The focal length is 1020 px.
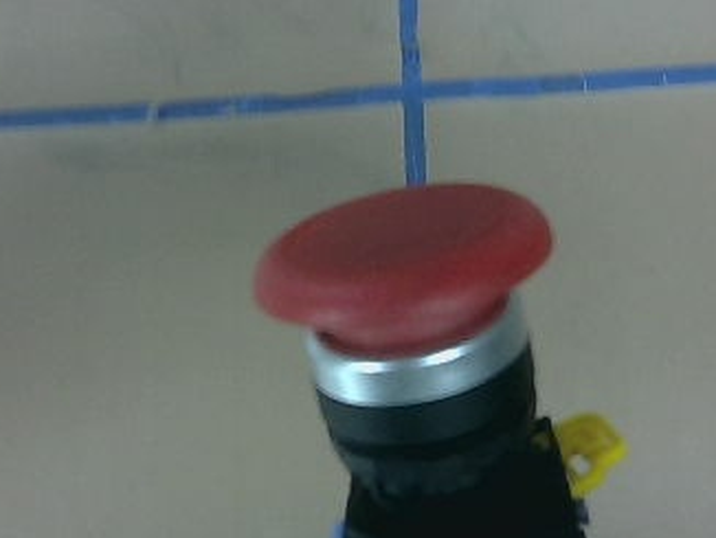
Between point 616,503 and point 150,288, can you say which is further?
point 150,288

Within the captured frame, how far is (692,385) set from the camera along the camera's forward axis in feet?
1.509

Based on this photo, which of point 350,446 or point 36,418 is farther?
point 36,418

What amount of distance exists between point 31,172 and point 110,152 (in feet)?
0.138

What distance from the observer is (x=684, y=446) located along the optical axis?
0.455 m

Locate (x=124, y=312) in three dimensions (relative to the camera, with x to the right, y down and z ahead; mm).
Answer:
(-114, 21, 503)

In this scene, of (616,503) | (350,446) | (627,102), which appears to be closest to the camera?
(350,446)

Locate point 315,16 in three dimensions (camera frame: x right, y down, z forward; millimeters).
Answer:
(-22, -130, 520)

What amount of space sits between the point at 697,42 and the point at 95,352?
33.1cm

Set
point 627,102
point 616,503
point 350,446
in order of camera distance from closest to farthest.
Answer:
point 350,446 → point 616,503 → point 627,102

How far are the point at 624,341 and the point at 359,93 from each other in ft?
0.584

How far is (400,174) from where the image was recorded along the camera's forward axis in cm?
49.8

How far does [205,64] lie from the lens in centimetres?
52.3

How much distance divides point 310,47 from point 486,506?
1.346 feet

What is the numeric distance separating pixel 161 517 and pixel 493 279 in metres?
0.397

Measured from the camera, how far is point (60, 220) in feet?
1.696

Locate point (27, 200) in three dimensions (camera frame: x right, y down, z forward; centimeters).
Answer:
(-16.7, -3.5, 52.1)

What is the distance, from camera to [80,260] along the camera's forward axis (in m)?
0.511

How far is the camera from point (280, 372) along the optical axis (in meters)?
0.487

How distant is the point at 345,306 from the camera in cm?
11.8

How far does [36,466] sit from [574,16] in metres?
0.342

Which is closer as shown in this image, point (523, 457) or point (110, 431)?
point (523, 457)

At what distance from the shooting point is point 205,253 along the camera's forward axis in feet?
1.652
